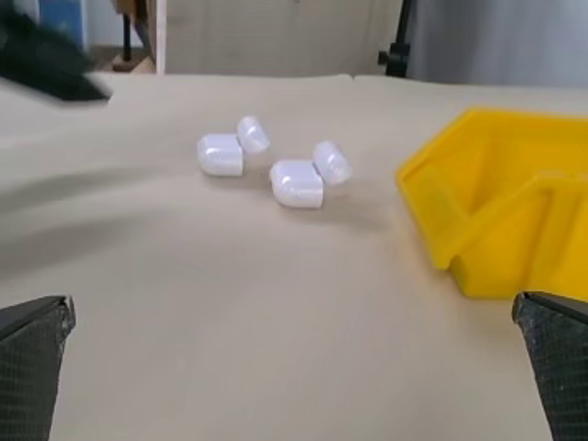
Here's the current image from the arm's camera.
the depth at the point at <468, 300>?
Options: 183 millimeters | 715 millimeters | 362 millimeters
362 millimeters
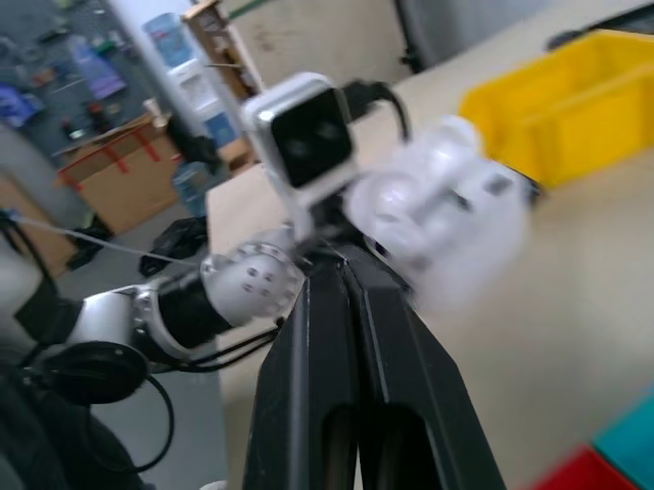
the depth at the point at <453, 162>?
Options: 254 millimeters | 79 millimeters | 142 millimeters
142 millimeters
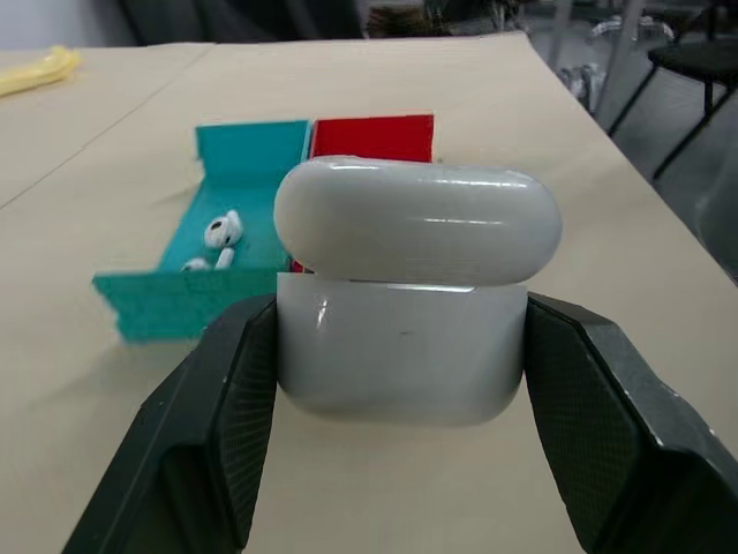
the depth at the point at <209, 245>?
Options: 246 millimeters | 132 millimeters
246 millimeters
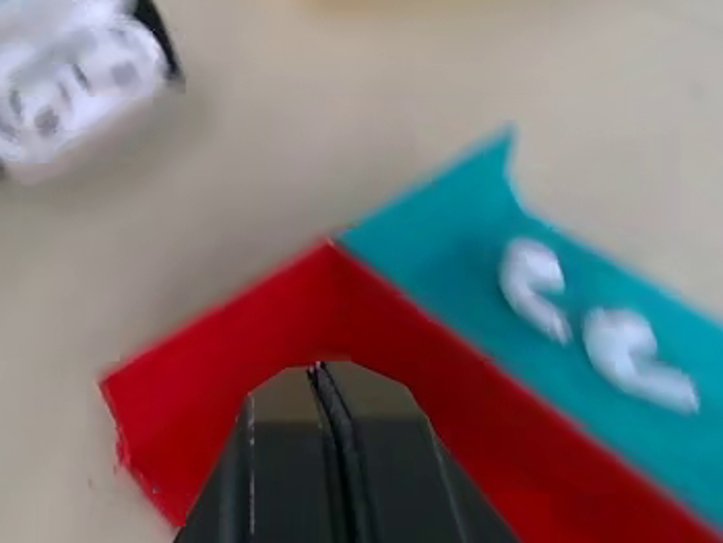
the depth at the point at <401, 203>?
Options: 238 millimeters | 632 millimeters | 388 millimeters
238 millimeters
